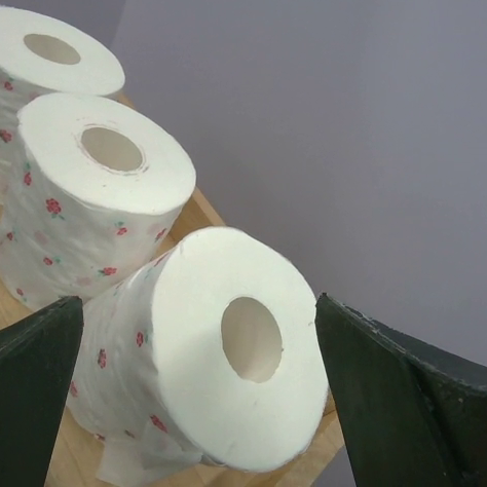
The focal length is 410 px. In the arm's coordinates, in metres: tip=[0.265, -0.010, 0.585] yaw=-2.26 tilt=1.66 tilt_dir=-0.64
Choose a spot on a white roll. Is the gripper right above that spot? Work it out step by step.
White roll: at (23, 54)
Spot straight below the gripper: (169, 329)
Error right in the image ≈ -0.114 m
Error up in the image ≈ 0.182 m
Image right, in the arm's axes = (cos(yaw), sin(yaw)) = (cos(-2.26), sin(-2.26)) = (-0.636, -0.772)
Image up, in the arm's axes = (-sin(yaw), cos(yaw)) = (0.772, -0.636)
Move = error right × image right + error up × image up = -0.114 × (-0.636, -0.772) + 0.182 × (0.772, -0.636) = (0.213, -0.028) m
Goal = tip + move = (0.265, -0.010) + (0.213, -0.028) = (0.478, -0.038) m
Distance to move = √(0.213² + (-0.028)²) = 0.215 m
Lined up (within 0.02 m)? 0.215 ≥ 0.02, so no
